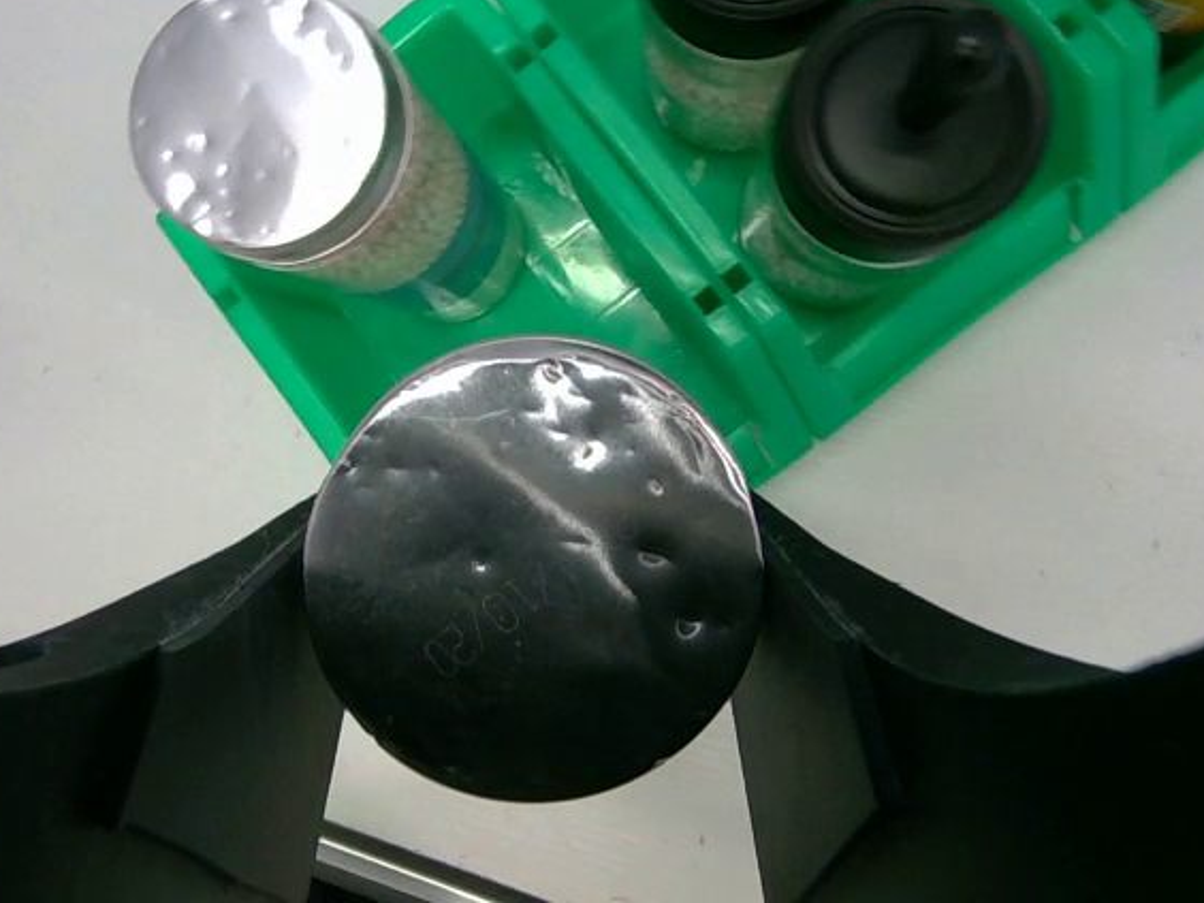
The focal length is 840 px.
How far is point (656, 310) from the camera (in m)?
0.30
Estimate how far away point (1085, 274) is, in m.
0.29
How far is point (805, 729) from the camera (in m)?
0.09
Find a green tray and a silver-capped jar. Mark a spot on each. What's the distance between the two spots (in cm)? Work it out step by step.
Green tray: pixel (609, 278), depth ≈ 30.9 cm
Silver-capped jar: pixel (287, 139), depth ≈ 16.8 cm
Difference across the image ≈ 7.1 cm
Depth difference = 30.9 - 16.8 = 14.1 cm
Total distance = √(difference across the image² + depth difference²) = √(7.1² + 14.1²) = 15.8 cm
